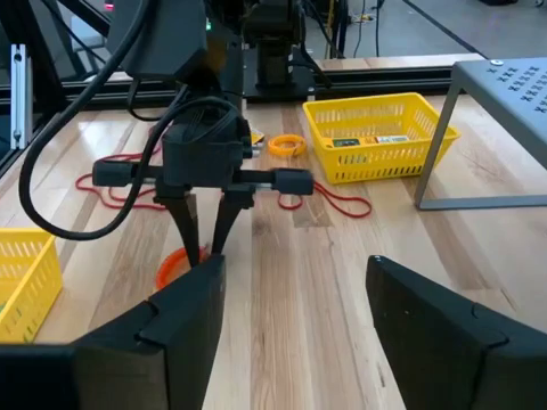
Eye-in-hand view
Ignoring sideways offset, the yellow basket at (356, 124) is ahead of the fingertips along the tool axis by 16 inches.
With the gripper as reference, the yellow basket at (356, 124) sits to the right.
